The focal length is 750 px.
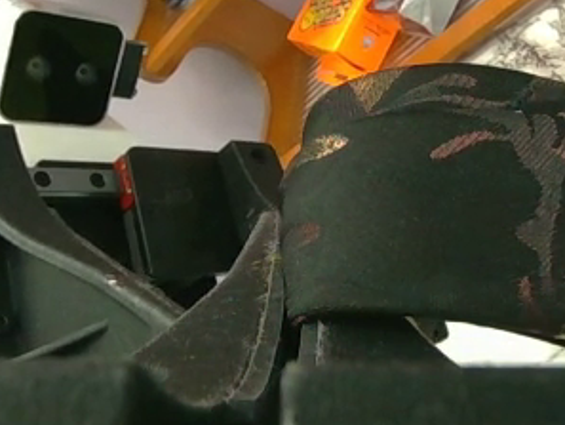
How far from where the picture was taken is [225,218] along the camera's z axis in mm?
280

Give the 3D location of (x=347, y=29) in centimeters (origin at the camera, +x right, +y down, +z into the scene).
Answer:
(4.8, -13.6, 54.6)

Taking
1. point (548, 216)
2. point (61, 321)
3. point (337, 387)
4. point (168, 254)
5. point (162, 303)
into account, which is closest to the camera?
point (337, 387)

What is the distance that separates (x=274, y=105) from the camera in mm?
682

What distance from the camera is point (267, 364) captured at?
80 mm

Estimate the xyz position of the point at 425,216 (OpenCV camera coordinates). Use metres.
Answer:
(0.018, 0.000, 0.091)

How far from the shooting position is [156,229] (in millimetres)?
260

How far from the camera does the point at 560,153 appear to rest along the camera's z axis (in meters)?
0.096

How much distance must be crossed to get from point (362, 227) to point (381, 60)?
0.492m

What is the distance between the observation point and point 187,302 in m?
0.263

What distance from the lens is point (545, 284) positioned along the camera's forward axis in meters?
0.088

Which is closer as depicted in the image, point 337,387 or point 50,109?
point 337,387

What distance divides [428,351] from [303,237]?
24 millimetres

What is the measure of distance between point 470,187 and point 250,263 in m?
0.041

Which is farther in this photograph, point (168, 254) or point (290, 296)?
point (168, 254)

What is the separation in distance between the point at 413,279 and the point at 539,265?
0.050 ft

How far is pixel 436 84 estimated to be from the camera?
104mm

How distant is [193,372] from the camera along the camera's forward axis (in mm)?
79

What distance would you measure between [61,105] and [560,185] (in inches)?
8.91

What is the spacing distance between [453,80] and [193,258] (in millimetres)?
171

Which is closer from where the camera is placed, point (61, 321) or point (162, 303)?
point (162, 303)

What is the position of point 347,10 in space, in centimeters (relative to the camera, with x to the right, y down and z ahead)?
(4.9, -15.3, 55.5)

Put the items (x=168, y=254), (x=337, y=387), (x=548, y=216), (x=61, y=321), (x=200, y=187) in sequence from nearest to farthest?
(x=337, y=387), (x=548, y=216), (x=61, y=321), (x=168, y=254), (x=200, y=187)
